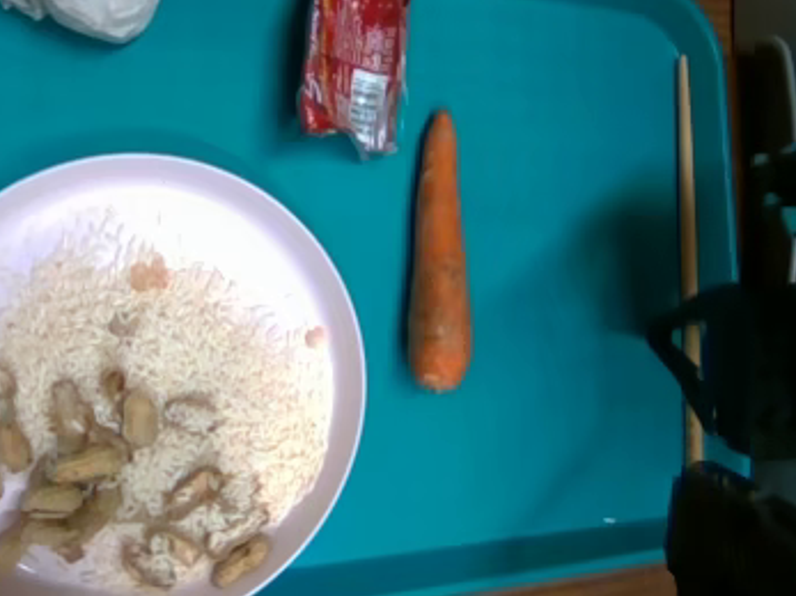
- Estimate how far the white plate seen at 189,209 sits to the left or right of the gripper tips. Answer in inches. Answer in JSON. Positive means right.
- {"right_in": -2.1}
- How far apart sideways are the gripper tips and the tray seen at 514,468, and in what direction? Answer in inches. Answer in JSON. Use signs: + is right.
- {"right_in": 3.8}
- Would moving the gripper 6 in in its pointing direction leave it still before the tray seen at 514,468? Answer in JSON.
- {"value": true}
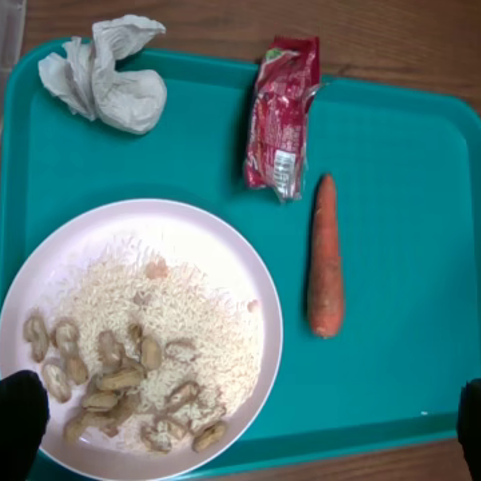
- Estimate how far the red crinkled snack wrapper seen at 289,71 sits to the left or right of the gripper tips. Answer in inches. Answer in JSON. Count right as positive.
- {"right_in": 1.1}
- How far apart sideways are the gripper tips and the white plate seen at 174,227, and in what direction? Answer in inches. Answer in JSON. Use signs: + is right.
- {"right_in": -2.2}
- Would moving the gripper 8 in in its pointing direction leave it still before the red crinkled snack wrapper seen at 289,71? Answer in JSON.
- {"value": true}
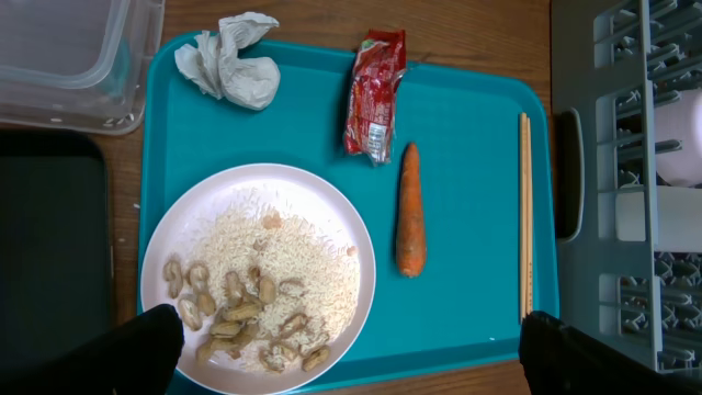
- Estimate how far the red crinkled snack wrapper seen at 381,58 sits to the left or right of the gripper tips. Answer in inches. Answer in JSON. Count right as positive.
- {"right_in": 1.1}
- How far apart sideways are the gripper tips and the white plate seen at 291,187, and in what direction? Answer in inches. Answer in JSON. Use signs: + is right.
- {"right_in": -2.1}
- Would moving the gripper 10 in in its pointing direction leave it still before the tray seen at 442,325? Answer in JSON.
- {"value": false}
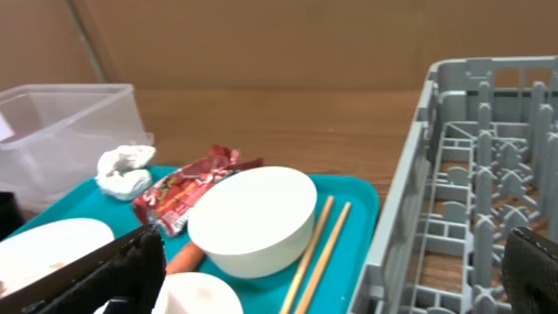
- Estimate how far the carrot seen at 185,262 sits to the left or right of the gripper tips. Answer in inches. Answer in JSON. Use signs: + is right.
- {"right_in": -5.3}
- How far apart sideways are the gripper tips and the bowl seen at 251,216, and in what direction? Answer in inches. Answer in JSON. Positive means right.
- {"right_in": -3.1}
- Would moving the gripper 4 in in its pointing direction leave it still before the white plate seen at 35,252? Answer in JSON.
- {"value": true}
